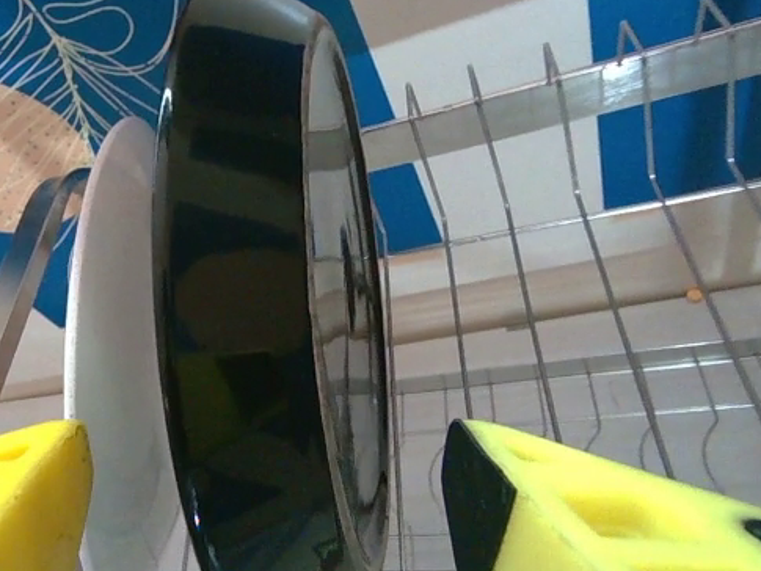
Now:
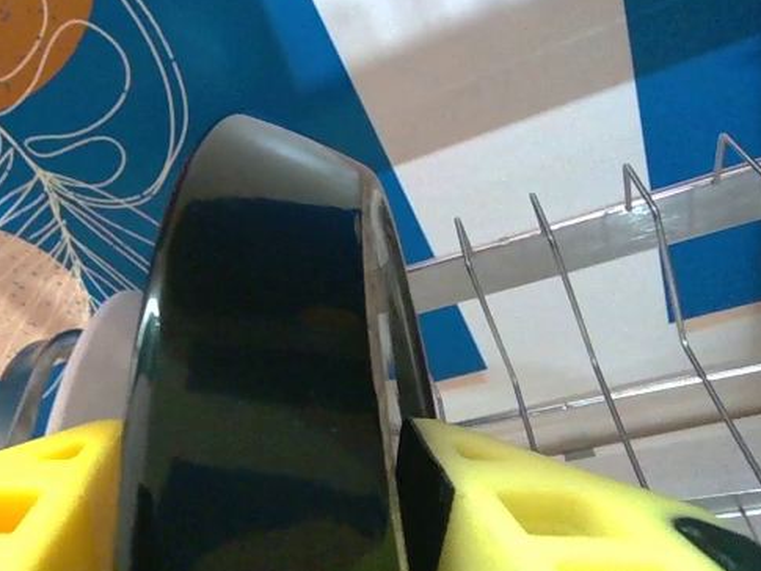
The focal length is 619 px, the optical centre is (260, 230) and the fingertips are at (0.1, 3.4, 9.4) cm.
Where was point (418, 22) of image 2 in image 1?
out of view
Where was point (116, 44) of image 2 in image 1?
out of view
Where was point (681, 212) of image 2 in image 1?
[594, 89]
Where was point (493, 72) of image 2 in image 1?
out of view
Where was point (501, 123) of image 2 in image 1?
[466, 13]
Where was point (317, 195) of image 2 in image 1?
[278, 31]
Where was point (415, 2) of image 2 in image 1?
out of view
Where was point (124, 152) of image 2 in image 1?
[132, 23]
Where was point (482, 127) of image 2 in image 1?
[450, 17]
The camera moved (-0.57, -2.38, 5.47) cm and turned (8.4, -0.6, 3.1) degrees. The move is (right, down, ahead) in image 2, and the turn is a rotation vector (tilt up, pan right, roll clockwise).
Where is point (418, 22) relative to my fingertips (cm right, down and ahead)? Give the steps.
In image 1: out of view, so can't triangulate
Estimated depth ≈ 28.3 cm
Right of the camera = (x - centre x) · depth / focal length = (418 - 260) · 28.3 / 619 = 7.2 cm
Down from the camera = (y - centre y) · depth / focal length = (22 - 230) · 28.3 / 619 = -9.5 cm
Offset = (right, down, depth) - fingertips = (7.2, -9.5, 28.3) - (0.1, 3.4, 9.4) = (7.1, -12.9, 18.9) cm
Between the fingers? no
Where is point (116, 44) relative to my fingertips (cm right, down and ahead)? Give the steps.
In image 1: out of view, so can't triangulate
Estimated depth ≈ 29.5 cm
Right of the camera = (x - centre x) · depth / focal length = (116 - 260) · 29.5 / 619 = -6.9 cm
Down from the camera = (y - centre y) · depth / focal length = (44 - 230) · 29.5 / 619 = -8.9 cm
Offset = (right, down, depth) - fingertips = (-6.9, -8.9, 29.5) - (0.1, 3.4, 9.4) = (-7.0, -12.3, 20.1) cm
Between the fingers? no
